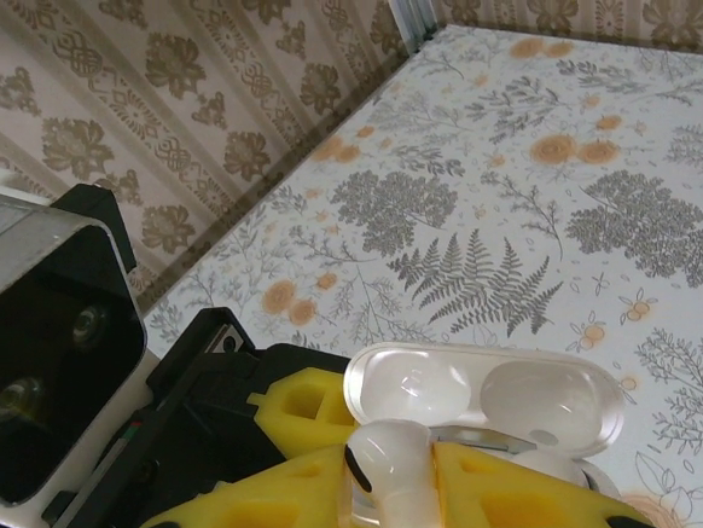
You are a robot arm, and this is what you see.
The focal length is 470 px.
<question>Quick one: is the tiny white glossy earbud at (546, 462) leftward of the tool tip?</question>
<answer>No</answer>
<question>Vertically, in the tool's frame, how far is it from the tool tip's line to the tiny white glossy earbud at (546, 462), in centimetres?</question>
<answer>Up: 0.2 cm</answer>
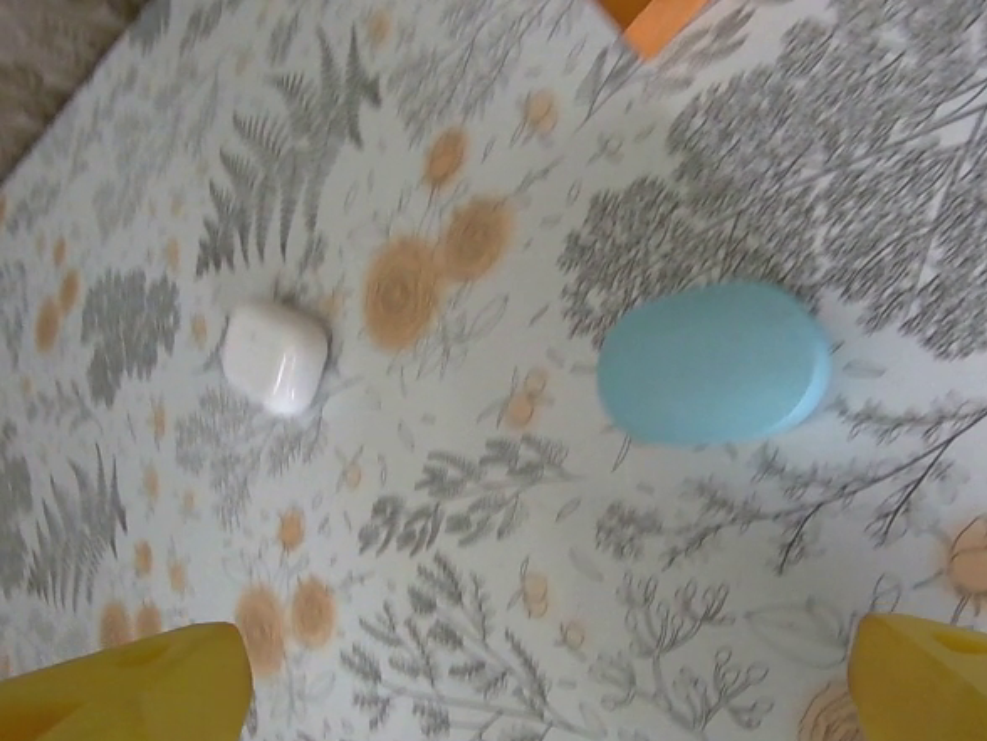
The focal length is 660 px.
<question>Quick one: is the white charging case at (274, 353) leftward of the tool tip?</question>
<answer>Yes</answer>
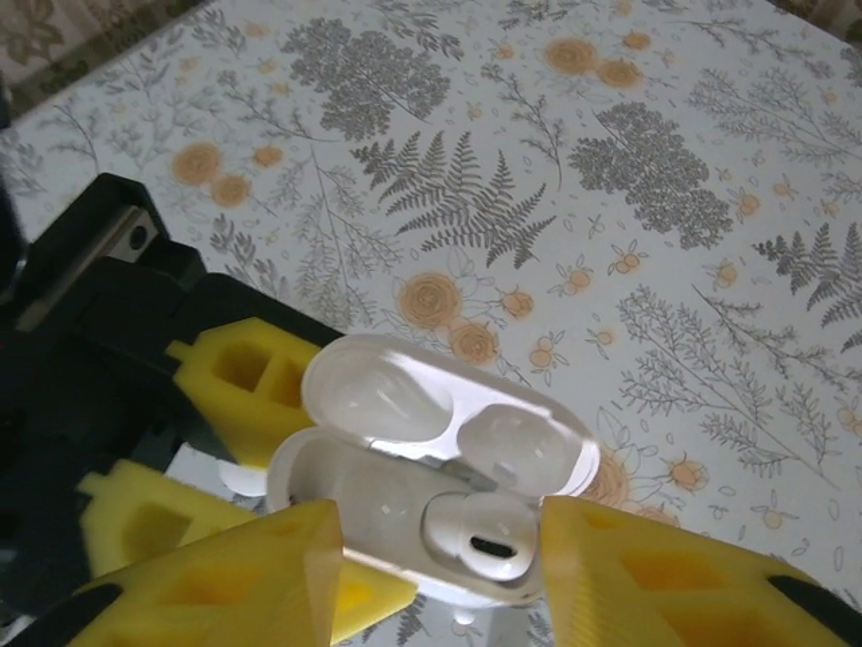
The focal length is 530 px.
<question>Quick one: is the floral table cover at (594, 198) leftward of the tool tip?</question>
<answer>No</answer>
